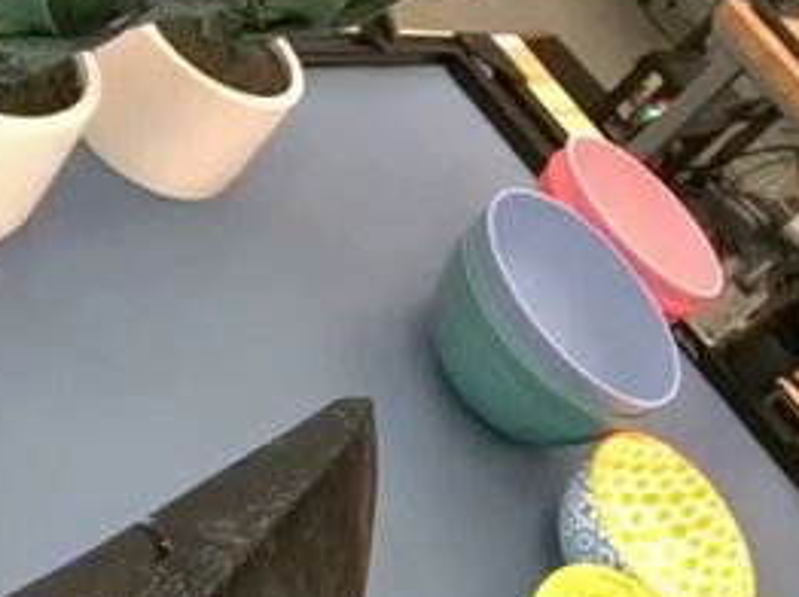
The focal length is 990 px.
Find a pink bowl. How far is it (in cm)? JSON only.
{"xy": [599, 181], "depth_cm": 70.4}
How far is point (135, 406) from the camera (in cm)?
41.2
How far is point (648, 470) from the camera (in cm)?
55.4
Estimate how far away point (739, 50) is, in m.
2.013
